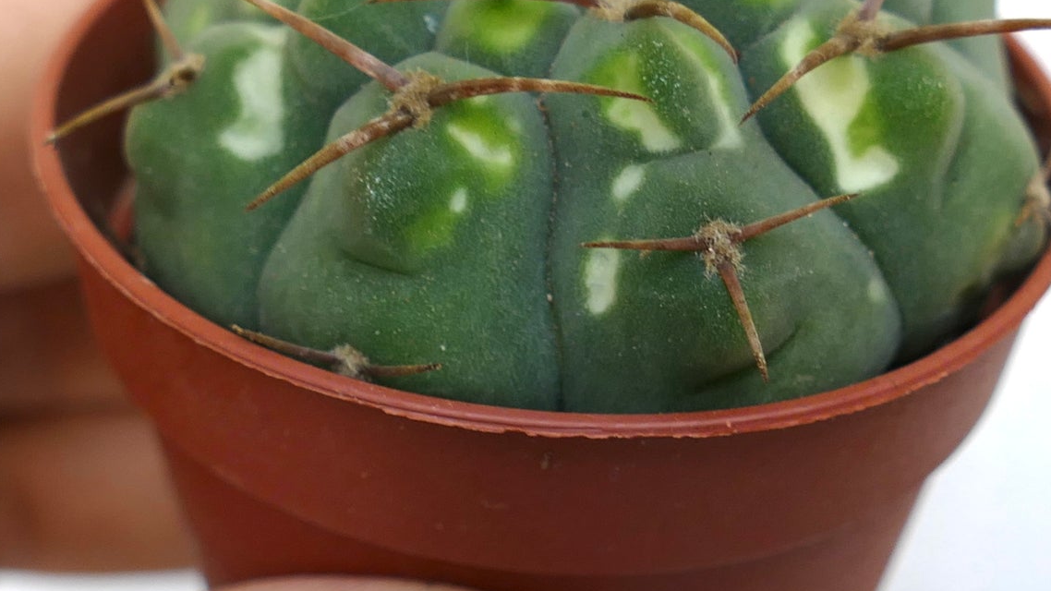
[request] How far apart, point to point, are the pot rim at column 547, row 418 and the cactus crown at column 587, row 94 in centimeters?
[reply] About 1.6 centimeters, straight-line.
[request] what is distance of the plastic pot at column 549, row 495 to the camera
Give it in centimeters.
[reply] Maybe 9.6 centimeters.
